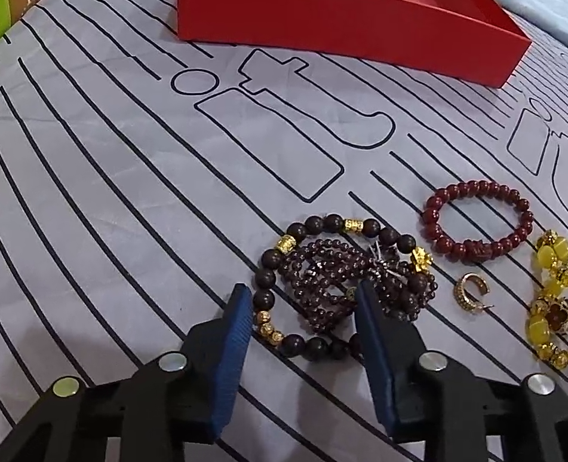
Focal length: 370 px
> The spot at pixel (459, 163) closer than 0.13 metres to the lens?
nope
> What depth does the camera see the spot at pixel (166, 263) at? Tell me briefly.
Somewhere near 0.133 metres.
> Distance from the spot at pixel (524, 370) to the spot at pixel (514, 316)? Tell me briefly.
Around 0.027 metres.
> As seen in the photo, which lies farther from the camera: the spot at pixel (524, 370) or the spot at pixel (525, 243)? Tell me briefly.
The spot at pixel (525, 243), by depth.
